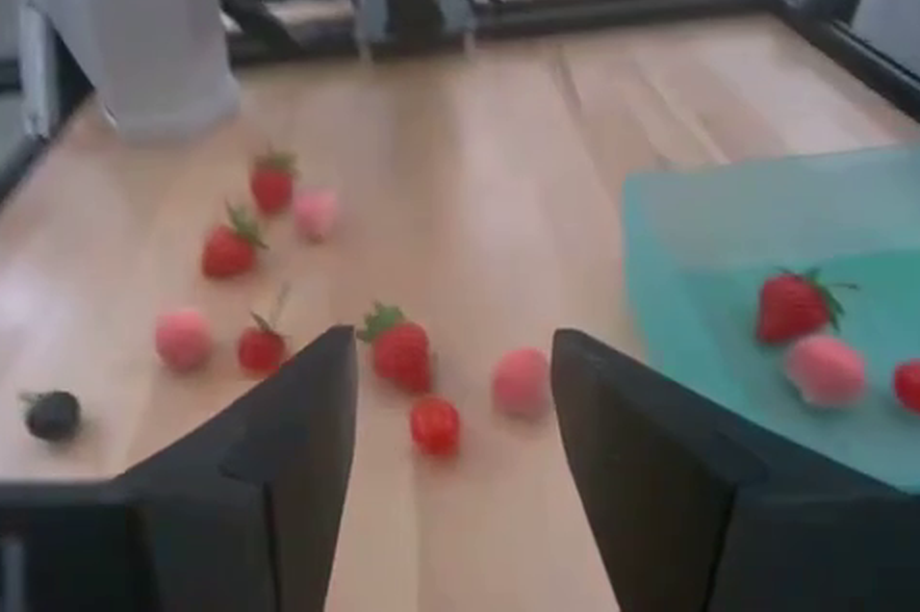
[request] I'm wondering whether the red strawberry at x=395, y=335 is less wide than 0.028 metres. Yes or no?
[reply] No
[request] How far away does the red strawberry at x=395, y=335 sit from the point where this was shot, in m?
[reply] 0.317 metres
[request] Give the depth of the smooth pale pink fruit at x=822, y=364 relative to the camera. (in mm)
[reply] 281 millimetres
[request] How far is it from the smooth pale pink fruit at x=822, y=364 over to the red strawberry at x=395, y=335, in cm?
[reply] 19.8 centimetres
